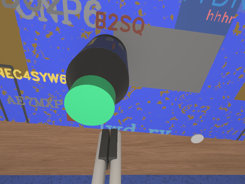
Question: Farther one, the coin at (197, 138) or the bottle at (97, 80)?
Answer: the coin

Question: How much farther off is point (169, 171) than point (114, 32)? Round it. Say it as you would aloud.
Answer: thirteen centimetres

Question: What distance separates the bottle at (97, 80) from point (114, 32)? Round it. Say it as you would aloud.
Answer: ten centimetres

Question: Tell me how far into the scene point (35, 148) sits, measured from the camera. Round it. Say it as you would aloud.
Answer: twenty-seven centimetres

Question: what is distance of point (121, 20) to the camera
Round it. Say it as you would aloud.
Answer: sixteen centimetres

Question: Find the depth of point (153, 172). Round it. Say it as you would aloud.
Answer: thirty centimetres

